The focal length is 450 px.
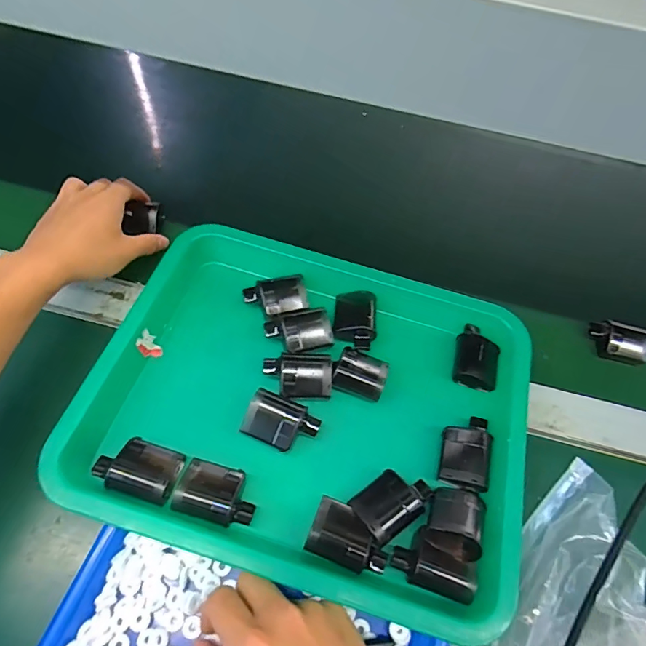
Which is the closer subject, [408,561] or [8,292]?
[408,561]

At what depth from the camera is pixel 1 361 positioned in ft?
1.112

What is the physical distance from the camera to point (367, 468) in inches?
13.81

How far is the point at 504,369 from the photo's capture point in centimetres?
38.7

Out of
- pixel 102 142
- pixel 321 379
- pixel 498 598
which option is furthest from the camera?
pixel 102 142

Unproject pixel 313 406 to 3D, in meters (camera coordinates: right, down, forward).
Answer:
(-0.008, 0.070, 0.380)

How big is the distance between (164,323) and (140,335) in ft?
0.099

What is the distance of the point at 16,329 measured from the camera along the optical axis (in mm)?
345

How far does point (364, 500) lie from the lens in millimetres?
325

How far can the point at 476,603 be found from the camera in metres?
0.291

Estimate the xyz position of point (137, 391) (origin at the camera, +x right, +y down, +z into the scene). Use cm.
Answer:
(-15.1, 5.6, 36.7)

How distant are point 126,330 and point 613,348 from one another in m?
0.464

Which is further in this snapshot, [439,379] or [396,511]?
[439,379]

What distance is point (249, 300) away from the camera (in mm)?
406

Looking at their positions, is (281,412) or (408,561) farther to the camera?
(281,412)

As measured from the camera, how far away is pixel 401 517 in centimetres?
31.7

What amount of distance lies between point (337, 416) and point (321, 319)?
0.083m

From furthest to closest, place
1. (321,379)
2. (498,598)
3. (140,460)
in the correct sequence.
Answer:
(321,379), (140,460), (498,598)

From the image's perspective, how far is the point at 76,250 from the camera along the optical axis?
37.7 cm

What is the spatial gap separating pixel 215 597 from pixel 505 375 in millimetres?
276

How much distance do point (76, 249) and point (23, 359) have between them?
0.356 feet

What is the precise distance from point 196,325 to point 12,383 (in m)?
0.161

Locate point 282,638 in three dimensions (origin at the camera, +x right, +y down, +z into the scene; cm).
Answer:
(-2.3, 17.9, 25.6)
